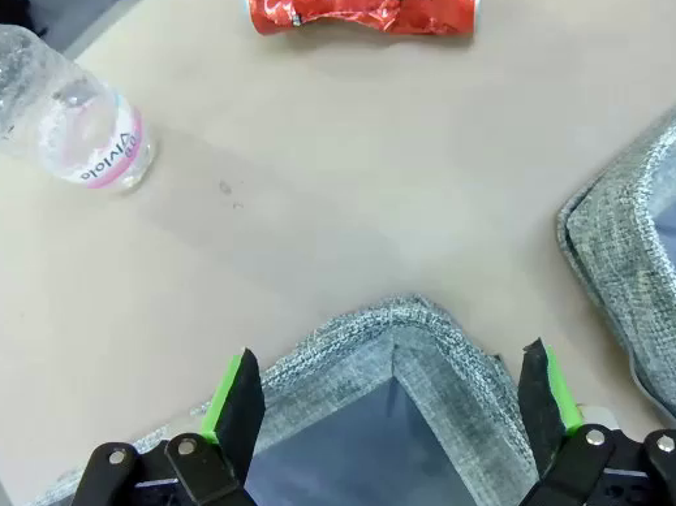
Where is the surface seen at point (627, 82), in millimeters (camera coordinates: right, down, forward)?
(162, -96, 219)

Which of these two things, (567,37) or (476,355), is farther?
(567,37)

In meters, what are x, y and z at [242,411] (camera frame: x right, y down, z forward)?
(-0.026, 0.043, 0.120)

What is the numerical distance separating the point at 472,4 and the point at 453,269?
0.445 feet

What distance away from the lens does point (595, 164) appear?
22.1cm

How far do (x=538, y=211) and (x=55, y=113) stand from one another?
242mm

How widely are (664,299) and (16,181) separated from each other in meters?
0.405

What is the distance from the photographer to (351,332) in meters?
0.170

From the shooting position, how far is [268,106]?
0.859 ft

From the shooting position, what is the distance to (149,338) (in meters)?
0.268

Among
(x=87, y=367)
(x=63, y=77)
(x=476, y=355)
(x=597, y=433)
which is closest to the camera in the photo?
(x=597, y=433)

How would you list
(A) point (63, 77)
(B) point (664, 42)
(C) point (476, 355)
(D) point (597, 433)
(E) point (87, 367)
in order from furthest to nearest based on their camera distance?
(E) point (87, 367)
(B) point (664, 42)
(A) point (63, 77)
(C) point (476, 355)
(D) point (597, 433)

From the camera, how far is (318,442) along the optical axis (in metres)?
0.236

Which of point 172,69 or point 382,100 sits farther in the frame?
point 172,69

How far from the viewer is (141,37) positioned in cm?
28.7

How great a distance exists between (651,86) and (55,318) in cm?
40.5

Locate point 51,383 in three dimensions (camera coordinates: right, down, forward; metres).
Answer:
(-0.203, 0.093, 0.283)

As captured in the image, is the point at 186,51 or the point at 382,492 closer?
the point at 382,492

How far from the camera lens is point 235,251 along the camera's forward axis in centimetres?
25.9

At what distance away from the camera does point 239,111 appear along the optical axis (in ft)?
0.872

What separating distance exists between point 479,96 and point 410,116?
0.039 metres

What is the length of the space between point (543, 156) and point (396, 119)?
81 millimetres

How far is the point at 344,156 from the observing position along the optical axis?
0.820 ft
